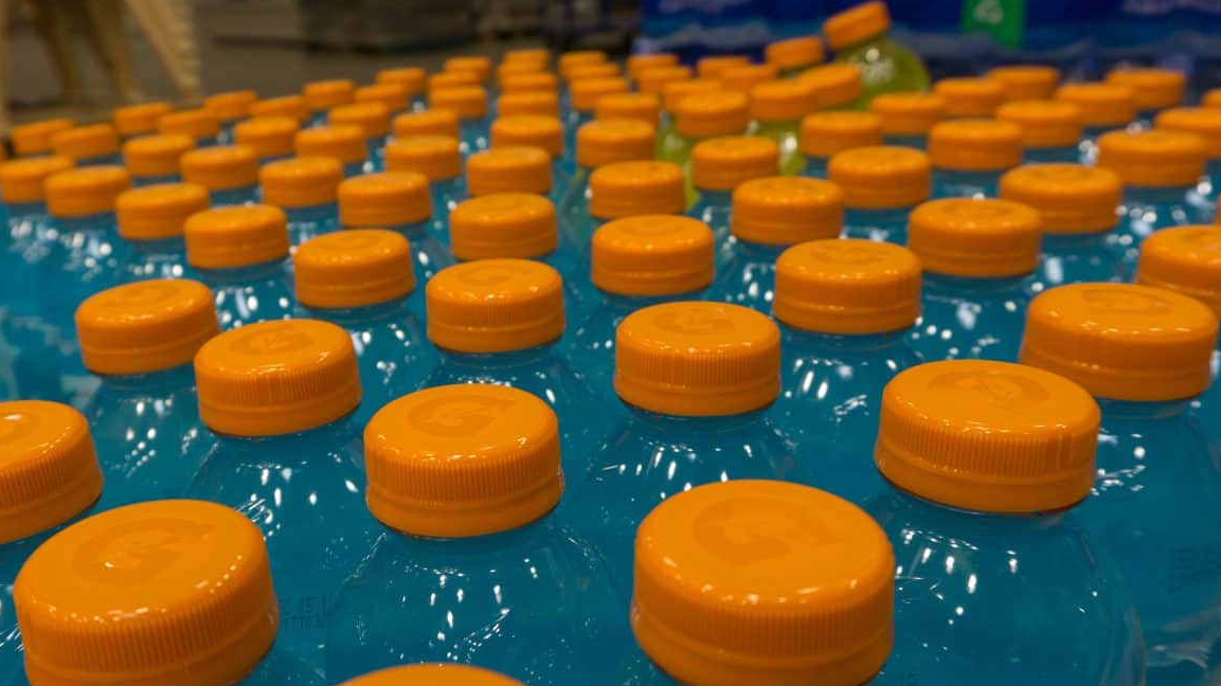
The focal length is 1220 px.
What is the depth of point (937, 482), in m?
0.231
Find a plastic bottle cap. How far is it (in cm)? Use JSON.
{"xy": [145, 608], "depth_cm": 18.9}
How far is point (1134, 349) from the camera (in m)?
0.270
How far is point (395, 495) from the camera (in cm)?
22.6
